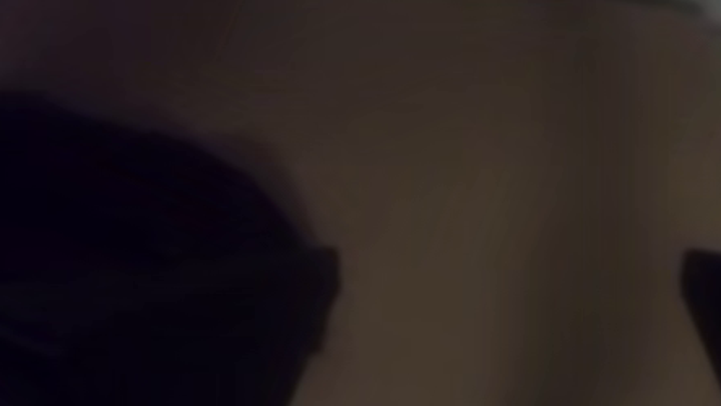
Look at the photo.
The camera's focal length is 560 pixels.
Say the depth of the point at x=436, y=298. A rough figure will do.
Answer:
~415 millimetres
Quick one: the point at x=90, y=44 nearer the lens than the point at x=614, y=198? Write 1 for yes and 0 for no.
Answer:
0
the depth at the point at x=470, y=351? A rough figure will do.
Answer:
~395 millimetres
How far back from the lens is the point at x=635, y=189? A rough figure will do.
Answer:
~436 millimetres
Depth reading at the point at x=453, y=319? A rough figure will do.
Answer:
~406 millimetres
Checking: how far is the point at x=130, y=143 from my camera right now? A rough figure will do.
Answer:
~483 millimetres
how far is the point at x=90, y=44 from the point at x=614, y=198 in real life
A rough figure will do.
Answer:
~564 millimetres
